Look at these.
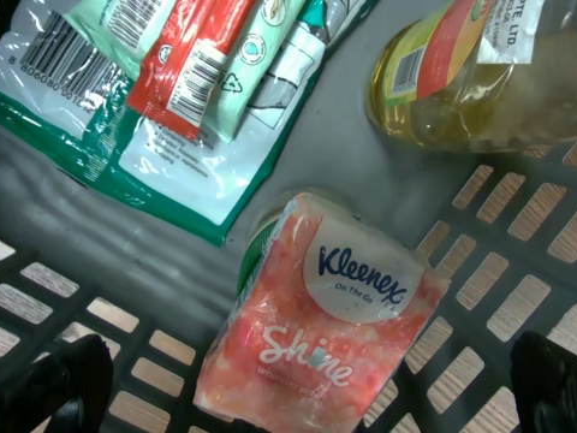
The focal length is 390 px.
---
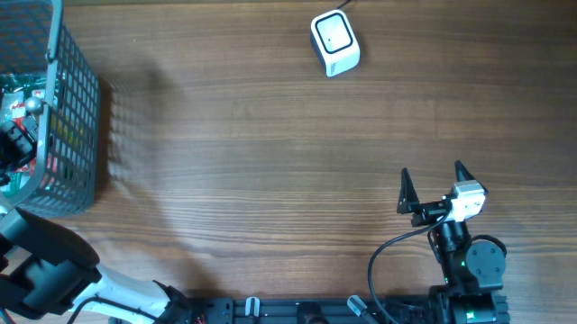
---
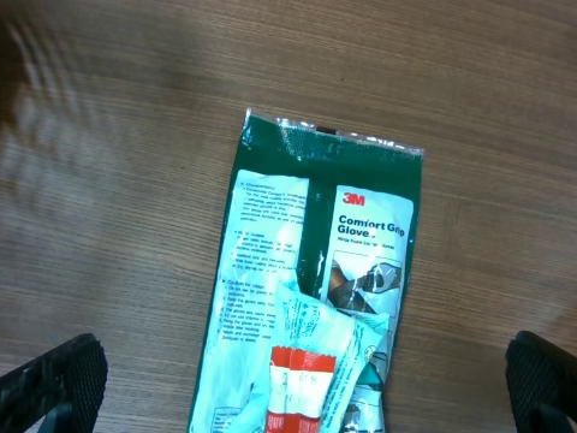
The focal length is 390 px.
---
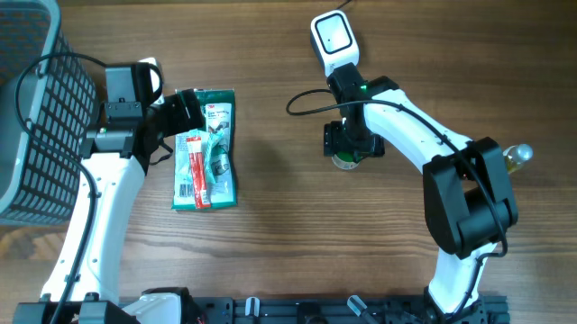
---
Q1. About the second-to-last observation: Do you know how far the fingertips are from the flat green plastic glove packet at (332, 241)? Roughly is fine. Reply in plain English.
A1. The distance from the fingertips to the flat green plastic glove packet at (332, 241) is 175 millimeters.

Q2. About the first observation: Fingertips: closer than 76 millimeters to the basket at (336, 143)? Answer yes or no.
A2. no

